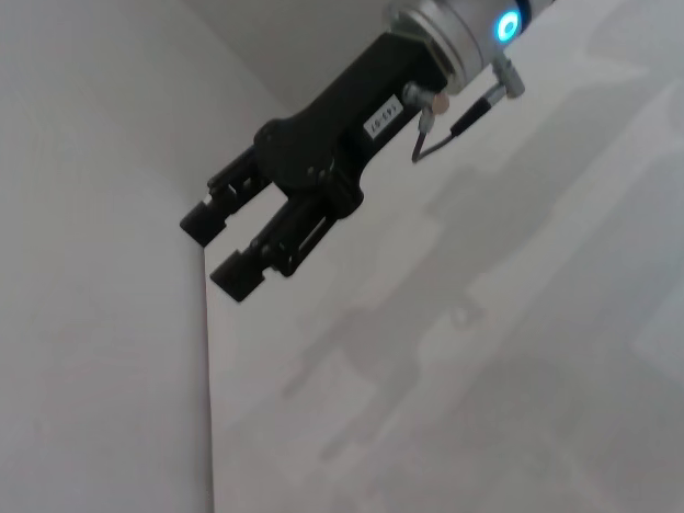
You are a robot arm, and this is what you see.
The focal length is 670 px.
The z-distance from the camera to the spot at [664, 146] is 14.3 inches.
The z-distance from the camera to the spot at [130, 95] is 26.0 inches.
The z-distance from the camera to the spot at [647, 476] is 11.1 inches.
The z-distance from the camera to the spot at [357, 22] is 34.0 inches.
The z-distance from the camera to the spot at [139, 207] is 23.1 inches.
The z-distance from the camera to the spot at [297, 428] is 16.8 inches.
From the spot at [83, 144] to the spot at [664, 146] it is 17.3 inches.
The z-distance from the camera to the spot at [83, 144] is 22.2 inches.
